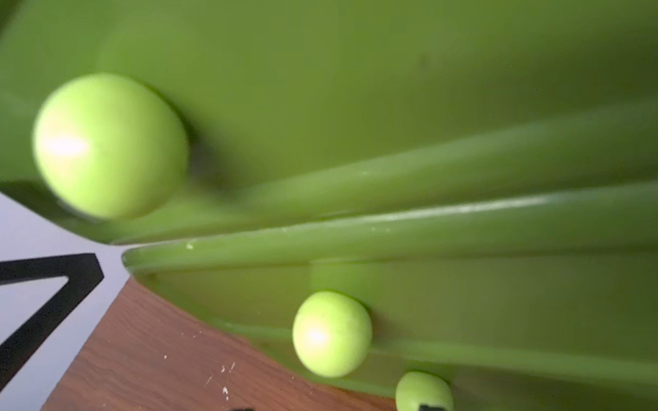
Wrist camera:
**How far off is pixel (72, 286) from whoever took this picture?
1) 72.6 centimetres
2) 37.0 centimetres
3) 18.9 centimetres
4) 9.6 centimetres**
3)

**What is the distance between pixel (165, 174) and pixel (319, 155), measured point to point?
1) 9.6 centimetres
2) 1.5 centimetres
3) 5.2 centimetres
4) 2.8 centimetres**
4)

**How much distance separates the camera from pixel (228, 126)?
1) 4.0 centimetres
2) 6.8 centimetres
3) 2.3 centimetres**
2)

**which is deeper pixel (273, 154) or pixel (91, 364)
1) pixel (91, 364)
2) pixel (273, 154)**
1)

